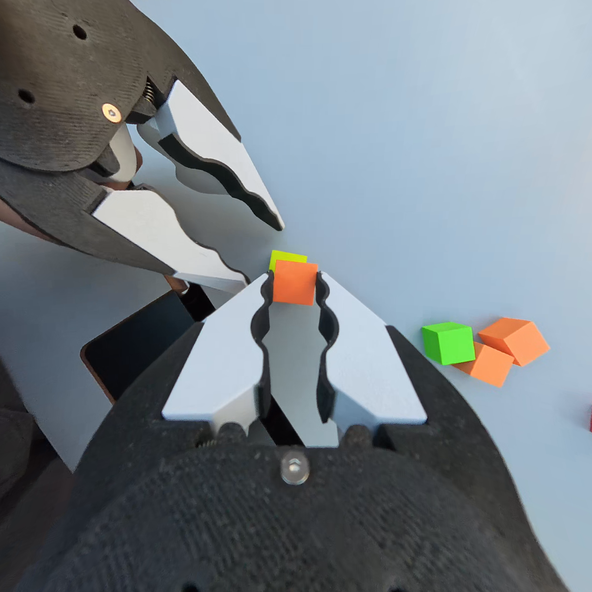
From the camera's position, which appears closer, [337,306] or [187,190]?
[337,306]

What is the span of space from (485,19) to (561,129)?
0.349 feet

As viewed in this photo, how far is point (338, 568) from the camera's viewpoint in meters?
0.038

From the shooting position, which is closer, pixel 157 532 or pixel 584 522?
pixel 157 532

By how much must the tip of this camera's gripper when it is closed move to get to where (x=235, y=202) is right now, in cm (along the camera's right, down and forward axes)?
(-4.9, -6.2, 5.0)

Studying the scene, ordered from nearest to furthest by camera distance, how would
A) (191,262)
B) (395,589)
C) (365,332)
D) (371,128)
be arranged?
(395,589) → (365,332) → (191,262) → (371,128)

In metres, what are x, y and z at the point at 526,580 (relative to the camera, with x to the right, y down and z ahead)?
(0.035, 0.043, 0.038)

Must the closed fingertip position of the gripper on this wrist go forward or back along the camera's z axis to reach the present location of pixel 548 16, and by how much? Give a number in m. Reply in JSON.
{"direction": "forward", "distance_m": 0.045}

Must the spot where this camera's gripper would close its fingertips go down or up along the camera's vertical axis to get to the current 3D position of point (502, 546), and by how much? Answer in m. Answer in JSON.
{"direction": "down", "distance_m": 0.055}

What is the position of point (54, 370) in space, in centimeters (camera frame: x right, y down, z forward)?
(-20.0, 6.1, 20.6)

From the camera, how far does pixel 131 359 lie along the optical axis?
206 millimetres

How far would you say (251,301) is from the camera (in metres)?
0.105

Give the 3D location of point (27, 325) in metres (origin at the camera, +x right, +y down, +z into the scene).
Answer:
(-0.220, 0.024, 0.204)

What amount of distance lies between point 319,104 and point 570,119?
20.4 cm

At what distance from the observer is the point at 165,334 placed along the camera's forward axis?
206 mm

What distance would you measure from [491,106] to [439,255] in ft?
0.412

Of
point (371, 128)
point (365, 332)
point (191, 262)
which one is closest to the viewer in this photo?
point (365, 332)

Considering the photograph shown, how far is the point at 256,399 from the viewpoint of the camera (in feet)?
0.231

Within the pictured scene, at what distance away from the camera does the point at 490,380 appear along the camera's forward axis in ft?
0.609

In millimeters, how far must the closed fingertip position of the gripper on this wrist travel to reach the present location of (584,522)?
336

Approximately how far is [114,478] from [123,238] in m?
0.090

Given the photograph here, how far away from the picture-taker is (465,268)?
20.7 cm

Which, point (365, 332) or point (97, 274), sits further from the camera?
point (97, 274)

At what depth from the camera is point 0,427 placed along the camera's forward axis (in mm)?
181

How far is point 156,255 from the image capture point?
117 mm

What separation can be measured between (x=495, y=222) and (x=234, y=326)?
0.758 feet

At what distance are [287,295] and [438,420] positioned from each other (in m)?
0.100
